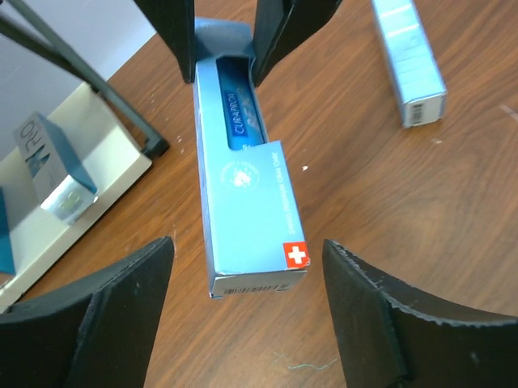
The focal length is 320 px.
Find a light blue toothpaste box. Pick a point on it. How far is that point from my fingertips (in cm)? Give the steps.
Where the fingertips would meet: pixel (246, 248), depth: about 14.8 cm
Light blue toothpaste box: pixel (65, 189), depth: about 34.9 cm
Forward = object depth - fingertip depth = 34.9 - 14.8 = 20.1 cm
Right of the fingertips: about -21.3 cm
Down from the fingertips: about -3.2 cm
Straight-line distance = sqrt(forward^2 + right^2 + down^2) = sqrt(20.1^2 + (-21.3)^2 + (-3.2)^2) = 29.5 cm
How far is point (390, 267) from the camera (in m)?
0.248
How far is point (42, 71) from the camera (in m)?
0.507
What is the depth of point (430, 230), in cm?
24.8
